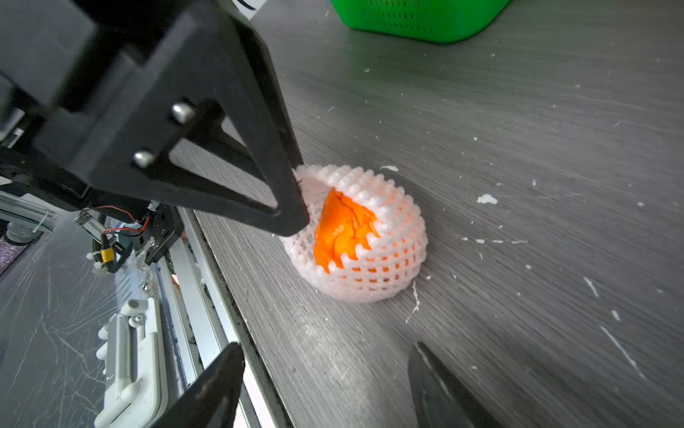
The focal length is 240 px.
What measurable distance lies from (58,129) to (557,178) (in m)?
0.232

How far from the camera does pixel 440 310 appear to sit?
14.5 centimetres

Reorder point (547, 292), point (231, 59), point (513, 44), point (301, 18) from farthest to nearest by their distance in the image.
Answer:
point (301, 18)
point (513, 44)
point (547, 292)
point (231, 59)

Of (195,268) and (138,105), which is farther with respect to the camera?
(195,268)

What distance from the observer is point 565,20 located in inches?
7.25

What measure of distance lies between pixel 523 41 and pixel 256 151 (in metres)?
0.238

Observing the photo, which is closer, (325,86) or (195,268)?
(195,268)

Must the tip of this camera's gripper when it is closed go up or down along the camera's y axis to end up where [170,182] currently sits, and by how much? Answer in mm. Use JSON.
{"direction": "up", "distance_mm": 62}

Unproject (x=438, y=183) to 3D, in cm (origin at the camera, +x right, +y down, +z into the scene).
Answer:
(8.1, -2.3, 17.8)

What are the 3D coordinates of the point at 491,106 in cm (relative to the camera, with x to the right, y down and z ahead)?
(12.5, -7.8, 18.4)

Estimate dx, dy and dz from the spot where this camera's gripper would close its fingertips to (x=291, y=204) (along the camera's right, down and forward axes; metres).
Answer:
(-0.018, -0.055, 0.011)

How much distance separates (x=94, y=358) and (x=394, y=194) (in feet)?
1.221

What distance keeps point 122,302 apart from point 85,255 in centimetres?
18.4

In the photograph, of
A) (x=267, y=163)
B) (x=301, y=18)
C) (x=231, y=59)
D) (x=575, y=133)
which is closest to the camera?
(x=231, y=59)

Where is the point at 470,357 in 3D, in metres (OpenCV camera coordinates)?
(0.077, 0.072, 0.130)

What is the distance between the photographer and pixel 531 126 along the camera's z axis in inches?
6.46

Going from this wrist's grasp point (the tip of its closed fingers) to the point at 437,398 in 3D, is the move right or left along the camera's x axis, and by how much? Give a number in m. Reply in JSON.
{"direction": "right", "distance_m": 0.034}

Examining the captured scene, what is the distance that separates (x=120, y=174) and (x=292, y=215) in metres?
0.062

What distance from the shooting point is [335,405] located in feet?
0.493

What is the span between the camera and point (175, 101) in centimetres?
7.1

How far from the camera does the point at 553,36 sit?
183mm

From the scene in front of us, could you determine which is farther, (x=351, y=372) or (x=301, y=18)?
(x=301, y=18)

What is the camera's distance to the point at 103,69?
6.7 centimetres

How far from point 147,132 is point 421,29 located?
25.5cm

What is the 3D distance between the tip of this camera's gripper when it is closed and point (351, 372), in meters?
0.074

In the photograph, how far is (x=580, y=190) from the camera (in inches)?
5.42

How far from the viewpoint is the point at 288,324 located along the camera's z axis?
7.39 inches
